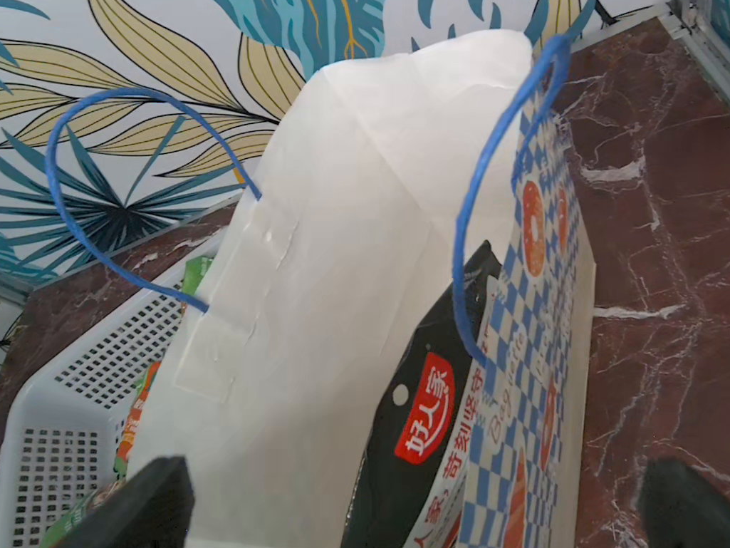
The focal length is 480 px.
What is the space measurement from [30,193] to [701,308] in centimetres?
91.1

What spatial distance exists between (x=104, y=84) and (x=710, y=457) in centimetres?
75.9

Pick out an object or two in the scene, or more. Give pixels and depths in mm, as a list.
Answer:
- black packet (423, 431): 242 mm
- checkered bag (332, 307): 396 mm

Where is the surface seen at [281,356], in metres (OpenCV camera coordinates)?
(-0.056, 0.051, 0.354)

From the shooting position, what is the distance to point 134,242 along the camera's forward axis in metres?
0.895

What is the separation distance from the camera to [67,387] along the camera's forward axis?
65.2cm

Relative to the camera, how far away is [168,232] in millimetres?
835

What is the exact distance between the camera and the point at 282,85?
2.139 ft

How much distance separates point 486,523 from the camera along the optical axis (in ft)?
0.638

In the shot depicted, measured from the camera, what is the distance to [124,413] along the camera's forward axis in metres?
0.686

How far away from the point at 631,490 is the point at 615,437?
1.44 inches

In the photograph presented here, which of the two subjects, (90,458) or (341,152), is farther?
(90,458)

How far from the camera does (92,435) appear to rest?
67.5 cm

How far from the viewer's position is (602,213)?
1.572ft

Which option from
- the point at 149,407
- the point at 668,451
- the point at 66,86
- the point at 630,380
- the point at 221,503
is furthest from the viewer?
the point at 66,86

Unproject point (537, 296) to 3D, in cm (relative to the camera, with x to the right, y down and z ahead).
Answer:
(9.1, 1.0, 24.5)

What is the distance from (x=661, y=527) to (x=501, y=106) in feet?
0.849

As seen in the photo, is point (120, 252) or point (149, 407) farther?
point (120, 252)
